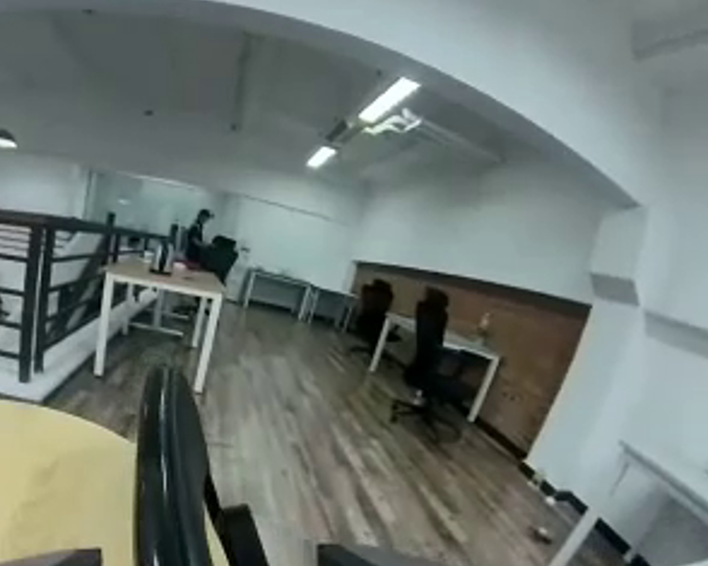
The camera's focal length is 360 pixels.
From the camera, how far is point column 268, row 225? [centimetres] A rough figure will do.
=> roughly 672 cm
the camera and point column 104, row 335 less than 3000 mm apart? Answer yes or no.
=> yes
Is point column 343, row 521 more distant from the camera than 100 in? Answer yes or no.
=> no
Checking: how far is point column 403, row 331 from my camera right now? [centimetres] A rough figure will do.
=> roughly 554 cm
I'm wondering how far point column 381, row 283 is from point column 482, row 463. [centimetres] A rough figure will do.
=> roughly 324 cm
